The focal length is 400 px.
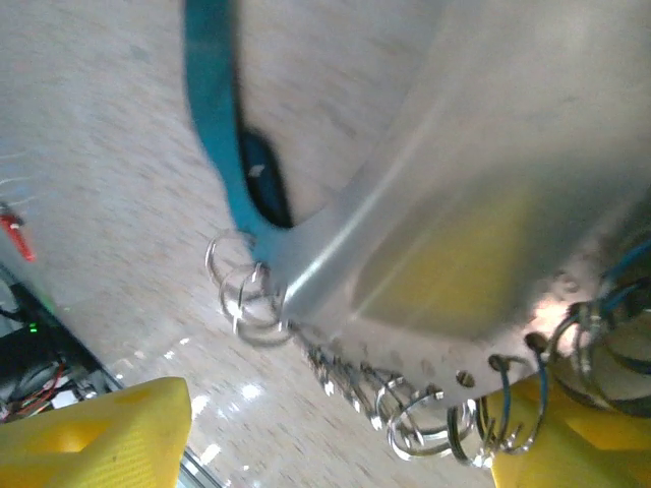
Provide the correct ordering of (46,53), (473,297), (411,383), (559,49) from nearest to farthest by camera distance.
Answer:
(559,49), (473,297), (411,383), (46,53)

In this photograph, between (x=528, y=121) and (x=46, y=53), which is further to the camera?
(x=46, y=53)

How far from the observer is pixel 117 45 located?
13.2 cm

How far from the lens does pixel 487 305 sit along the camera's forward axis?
83 mm

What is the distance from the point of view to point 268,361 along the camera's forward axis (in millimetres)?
154

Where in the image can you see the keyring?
[412,415]

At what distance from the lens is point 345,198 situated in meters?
0.097

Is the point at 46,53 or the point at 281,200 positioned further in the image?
the point at 46,53

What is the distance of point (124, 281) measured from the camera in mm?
222

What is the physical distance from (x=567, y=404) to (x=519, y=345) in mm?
13

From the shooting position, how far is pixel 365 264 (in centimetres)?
10.1

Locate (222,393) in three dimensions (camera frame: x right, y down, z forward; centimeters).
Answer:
(-5.2, 7.3, 19.8)

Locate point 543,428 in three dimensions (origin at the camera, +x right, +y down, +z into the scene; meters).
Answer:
(0.037, 0.031, 0.067)

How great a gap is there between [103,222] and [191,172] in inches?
4.01

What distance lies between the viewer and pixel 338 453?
149 mm

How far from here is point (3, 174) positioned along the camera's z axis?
0.300 metres

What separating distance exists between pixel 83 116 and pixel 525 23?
177mm

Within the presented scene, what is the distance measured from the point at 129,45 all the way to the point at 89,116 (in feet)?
0.180
